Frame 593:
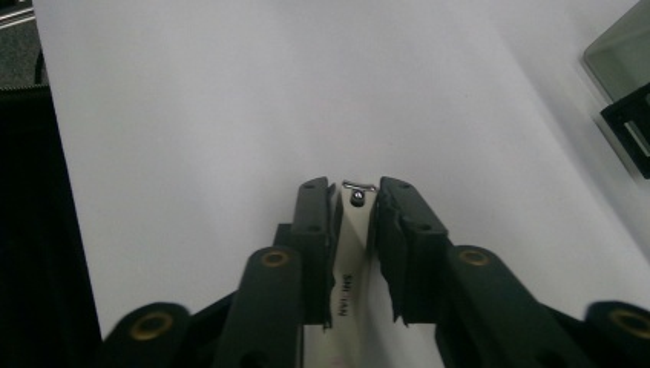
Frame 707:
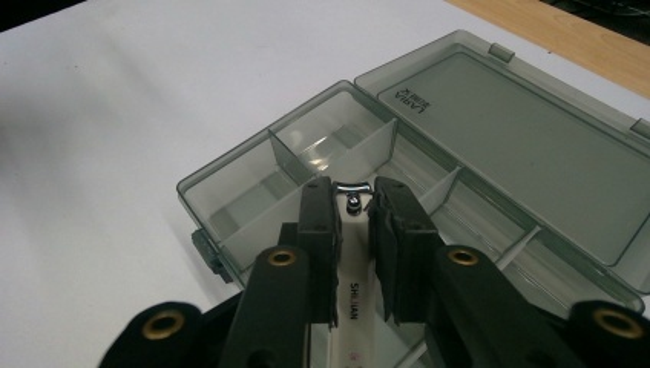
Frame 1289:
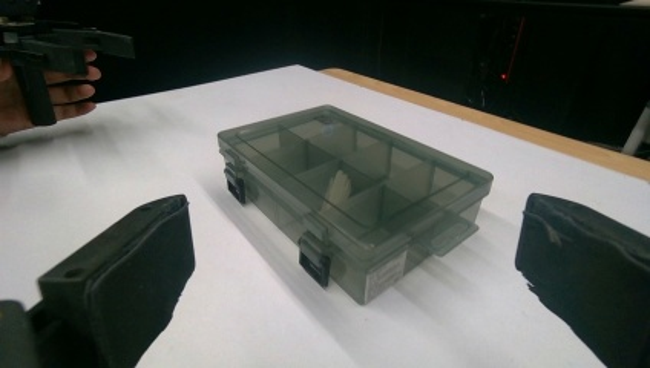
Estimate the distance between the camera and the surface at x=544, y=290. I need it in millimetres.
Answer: roughly 77 mm
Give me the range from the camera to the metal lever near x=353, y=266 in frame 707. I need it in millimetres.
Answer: roughly 86 mm
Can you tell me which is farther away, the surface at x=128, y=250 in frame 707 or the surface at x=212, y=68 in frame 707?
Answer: the surface at x=212, y=68 in frame 707
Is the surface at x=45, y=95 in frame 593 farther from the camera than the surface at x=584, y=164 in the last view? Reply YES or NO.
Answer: NO
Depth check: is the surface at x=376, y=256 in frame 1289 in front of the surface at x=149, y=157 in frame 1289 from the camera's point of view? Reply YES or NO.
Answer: YES
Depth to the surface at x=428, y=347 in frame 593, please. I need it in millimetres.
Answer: roughly 101 mm
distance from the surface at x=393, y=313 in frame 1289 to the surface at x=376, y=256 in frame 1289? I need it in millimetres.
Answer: roughly 46 mm
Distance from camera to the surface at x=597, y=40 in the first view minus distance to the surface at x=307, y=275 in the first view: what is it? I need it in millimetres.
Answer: roughly 56 mm
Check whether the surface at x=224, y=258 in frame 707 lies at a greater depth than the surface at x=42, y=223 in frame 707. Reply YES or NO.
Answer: NO
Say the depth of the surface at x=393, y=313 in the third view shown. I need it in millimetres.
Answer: roughly 202 mm
